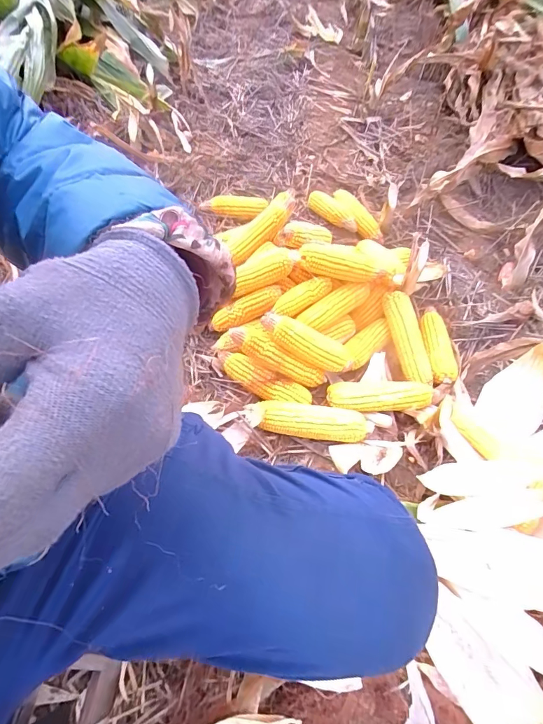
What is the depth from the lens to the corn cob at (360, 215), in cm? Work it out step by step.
Opposite edges: (341, 189), (377, 241)
Actual size across the view ≈ 17.1 cm
Size in pixels = sqrt((377 - 341)^2 + (241 - 189)^2) = 63 px
Focal length ≈ 400 px
Distance from the camera = focal length * actual size / size in pixels = 400 * 17.1 / 63 = 108.6 cm
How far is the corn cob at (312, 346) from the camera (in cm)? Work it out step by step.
Opposite edges: (261, 321), (349, 367)
Actual size across the view ≈ 18.1 cm
Size in pixels = sqrt((349 - 261)^2 + (367 - 321)^2) = 99 px
Distance from the camera = focal length * actual size / size in pixels = 400 * 18.1 / 99 = 73.1 cm
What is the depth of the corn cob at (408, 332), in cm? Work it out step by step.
Opposite edges: (395, 290), (422, 383)
Actual size across the view ≈ 19.7 cm
Size in pixels = sqrt((422 - 395)^2 + (383 - 290)^2) = 97 px
Distance from the camera = focal length * actual size / size in pixels = 400 * 19.7 / 97 = 81.2 cm
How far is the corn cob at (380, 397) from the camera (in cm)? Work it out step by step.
Opposite edges: (326, 397), (433, 395)
Actual size across the view ≈ 20.1 cm
Size in pixels = sqrt((433 - 326)^2 + (397 - 395)^2) = 107 px
Distance from the camera = focal length * actual size / size in pixels = 400 * 20.1 / 107 = 75.1 cm
